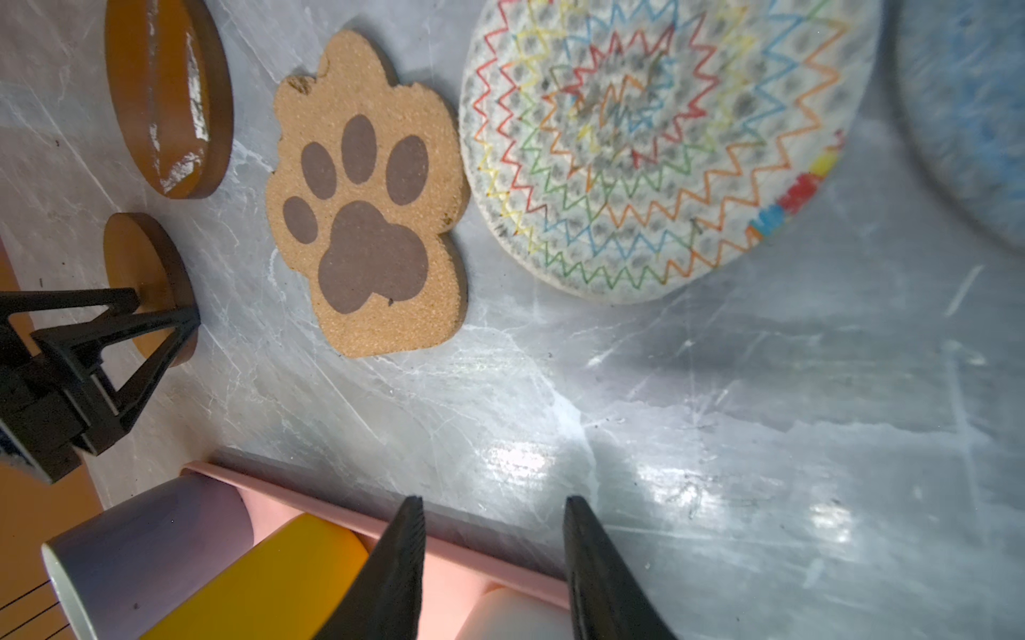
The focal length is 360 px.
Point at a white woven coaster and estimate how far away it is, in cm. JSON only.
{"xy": [655, 140], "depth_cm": 9.8}
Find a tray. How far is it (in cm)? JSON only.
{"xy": [308, 504], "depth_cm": 21.4}
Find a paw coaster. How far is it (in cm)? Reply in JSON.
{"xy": [361, 193], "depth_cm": 15.0}
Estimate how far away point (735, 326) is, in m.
0.10
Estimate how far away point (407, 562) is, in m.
0.07
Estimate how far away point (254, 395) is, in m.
0.24
